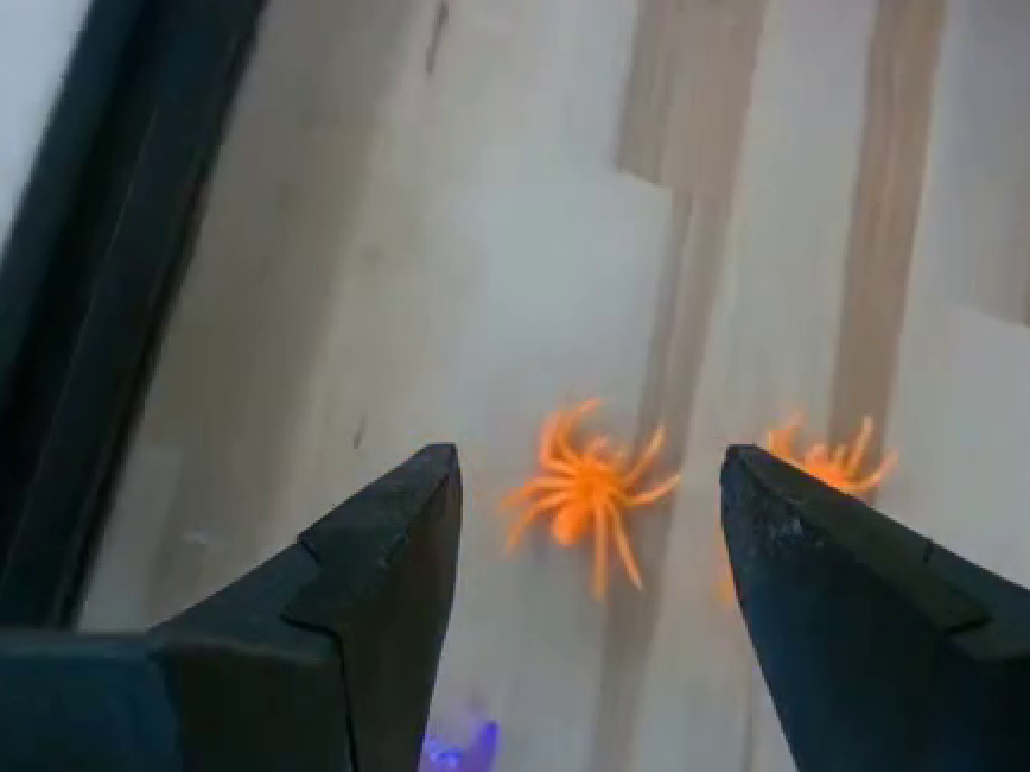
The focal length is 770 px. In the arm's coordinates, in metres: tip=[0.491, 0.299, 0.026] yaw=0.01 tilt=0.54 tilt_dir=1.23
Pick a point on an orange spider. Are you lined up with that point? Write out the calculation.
Orange spider: at (585, 492)
Spot straight below the gripper: (552, 482)
Gap right in the picture ≈ 0.006 m
Gap up in the picture ≈ -0.002 m
Picture right, in the arm's axes = (cos(yaw), sin(yaw)) = (cos(0.01), sin(0.01)) = (1.000, 0.010)
Picture up, in the arm's axes = (-sin(yaw), cos(yaw)) = (-0.010, 1.000)
Move = gap right × picture right + gap up × picture up = 0.006 × (1.000, 0.010) + (-0.002) × (-0.010, 1.000) = (0.006, -0.002) m
Goal = tip + move = (0.491, 0.299) + (0.006, -0.002) = (0.497, 0.297) m
Distance to move = √(0.006² + (-0.002)²) = 0.006 m
Lined up (within 0.02 m)? 0.006 < 0.02, so yes
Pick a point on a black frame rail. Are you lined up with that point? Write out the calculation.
Black frame rail: at (74, 321)
Spot straight below the gripper: (552, 482)
Gap right in the picture ≈ -0.076 m
Gap up in the picture ≈ 0.024 m
Picture right, in the arm's axes = (cos(yaw), sin(yaw)) = (cos(0.01), sin(0.01)) = (1.000, 0.010)
Picture up, in the arm's axes = (-sin(yaw), cos(yaw)) = (-0.010, 1.000)
Move = gap right × picture right + gap up × picture up = -0.076 × (1.000, 0.010) + 0.024 × (-0.010, 1.000) = (-0.076, 0.023) m
Goal = tip + move = (0.491, 0.299) + (-0.076, 0.023) = (0.415, 0.322) m
Distance to move = √((-0.076)² + 0.023²) = 0.079 m
Lined up (within 0.02 m)? 0.079 ≥ 0.02, so no
